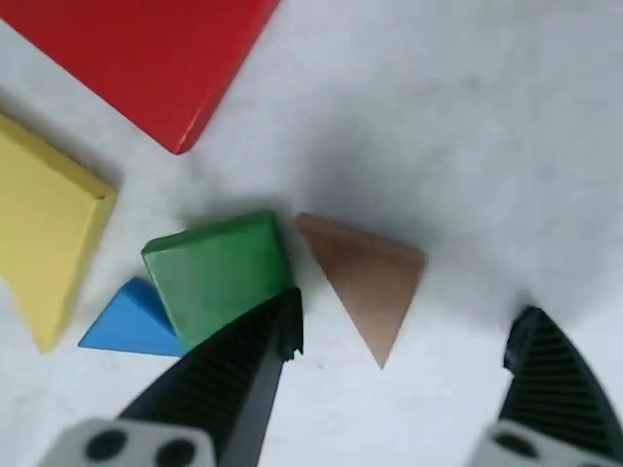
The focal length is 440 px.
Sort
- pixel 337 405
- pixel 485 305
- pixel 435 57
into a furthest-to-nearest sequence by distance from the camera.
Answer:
pixel 337 405
pixel 485 305
pixel 435 57

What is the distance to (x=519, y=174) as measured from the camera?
108mm

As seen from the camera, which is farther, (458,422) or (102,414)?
(102,414)

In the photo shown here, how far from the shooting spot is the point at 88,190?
124mm

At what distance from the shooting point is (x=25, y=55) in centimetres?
12.2

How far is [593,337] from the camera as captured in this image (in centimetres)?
12.0

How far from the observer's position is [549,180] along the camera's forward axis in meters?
0.107

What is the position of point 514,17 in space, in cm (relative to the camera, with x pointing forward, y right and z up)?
(9.6, 4.2, 4.7)

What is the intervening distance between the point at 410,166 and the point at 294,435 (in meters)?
0.103

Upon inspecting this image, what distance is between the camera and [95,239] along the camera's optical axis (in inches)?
5.37

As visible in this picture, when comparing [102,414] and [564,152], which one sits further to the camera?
[102,414]

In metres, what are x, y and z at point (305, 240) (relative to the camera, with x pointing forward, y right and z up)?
(0.126, -0.005, -0.002)

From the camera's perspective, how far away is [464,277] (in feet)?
0.396

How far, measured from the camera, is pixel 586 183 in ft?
0.347

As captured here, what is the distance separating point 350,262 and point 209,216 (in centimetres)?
4.4

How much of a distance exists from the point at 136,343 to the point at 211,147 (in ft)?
0.224

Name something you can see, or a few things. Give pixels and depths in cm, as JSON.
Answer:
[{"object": "red triangle", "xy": [156, 58], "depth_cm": 10.6}, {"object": "brown triangle", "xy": [367, 276], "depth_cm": 12.3}]
